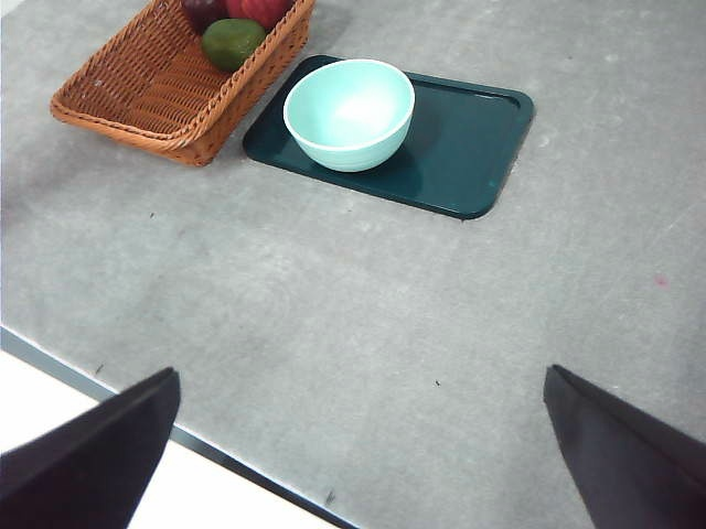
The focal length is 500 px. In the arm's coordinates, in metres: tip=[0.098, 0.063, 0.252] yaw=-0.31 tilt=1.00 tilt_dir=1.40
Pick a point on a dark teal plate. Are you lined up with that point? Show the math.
Dark teal plate: at (449, 168)
Spot straight below the gripper: (435, 524)
Gap right in the image ≈ 0.036 m
Gap up in the image ≈ 0.295 m
Image right, in the arm's axes = (cos(yaw), sin(yaw)) = (cos(-0.31), sin(-0.31)) = (0.952, -0.305)
Image up, in the arm's axes = (-sin(yaw), cos(yaw)) = (0.305, 0.952)
Move = gap right * image right + gap up * image up = 0.036 * (0.952, -0.305) + 0.295 * (0.305, 0.952) = (0.124, 0.270) m
New position = tip + move = (0.098, 0.063) + (0.124, 0.270) = (0.222, 0.333) m
Length of the move = sqrt(0.124^2 + 0.270^2) = 0.297 m
Lined up (within 0.02 m)? 0.297 >= 0.02, so no
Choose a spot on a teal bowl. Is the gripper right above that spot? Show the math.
Teal bowl: at (346, 110)
Spot straight below the gripper: (435, 524)
Gap right in the image ≈ -0.058 m
Gap up in the image ≈ 0.369 m
Image right, in the arm's axes = (cos(yaw), sin(yaw)) = (cos(-0.31), sin(-0.31)) = (0.952, -0.305)
Image up, in the arm's axes = (-sin(yaw), cos(yaw)) = (0.305, 0.952)
Move = gap right * image right + gap up * image up = -0.058 * (0.952, -0.305) + 0.369 * (0.305, 0.952) = (0.057, 0.369) m
New position = tip + move = (0.098, 0.063) + (0.057, 0.369) = (0.155, 0.432) m
Length of the move = sqrt(0.057^2 + 0.369^2) = 0.373 m
Lined up (within 0.02 m)? 0.373 >= 0.02, so no
